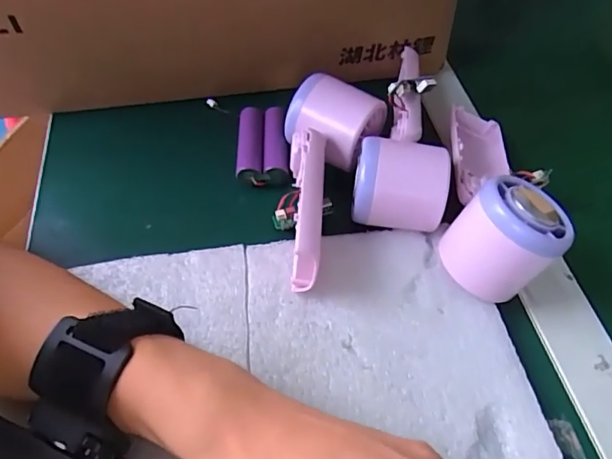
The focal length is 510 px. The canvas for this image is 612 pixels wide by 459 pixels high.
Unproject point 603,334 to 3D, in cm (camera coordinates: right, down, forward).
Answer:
(17.4, 6.1, 29.7)

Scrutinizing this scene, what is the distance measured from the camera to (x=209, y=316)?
28.9 centimetres

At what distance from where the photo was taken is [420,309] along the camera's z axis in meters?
0.296

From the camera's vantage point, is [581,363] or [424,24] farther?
[424,24]

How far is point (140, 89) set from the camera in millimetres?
417

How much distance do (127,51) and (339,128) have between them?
17.5 centimetres

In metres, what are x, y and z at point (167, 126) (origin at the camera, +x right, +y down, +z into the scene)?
(-0.109, -0.081, 0.404)

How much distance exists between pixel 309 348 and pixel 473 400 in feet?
0.293

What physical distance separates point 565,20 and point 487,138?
99.0cm

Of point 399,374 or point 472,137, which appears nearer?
point 399,374

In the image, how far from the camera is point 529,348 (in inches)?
11.41

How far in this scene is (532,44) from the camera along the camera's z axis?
48.88 inches

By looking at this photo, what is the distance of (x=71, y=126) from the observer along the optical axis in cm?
39.4

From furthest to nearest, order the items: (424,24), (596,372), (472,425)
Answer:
(424,24), (596,372), (472,425)

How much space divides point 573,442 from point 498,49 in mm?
1179

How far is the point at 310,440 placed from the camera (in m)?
0.186

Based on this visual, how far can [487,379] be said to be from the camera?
273 mm

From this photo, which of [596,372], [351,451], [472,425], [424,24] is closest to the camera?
[351,451]

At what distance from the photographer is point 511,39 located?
1.230m

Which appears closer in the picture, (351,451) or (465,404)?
(351,451)

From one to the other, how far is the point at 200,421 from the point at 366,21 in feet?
1.276

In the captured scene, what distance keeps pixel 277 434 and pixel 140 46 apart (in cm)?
31.5

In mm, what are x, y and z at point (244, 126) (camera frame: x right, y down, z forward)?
(-46, -78, 388)
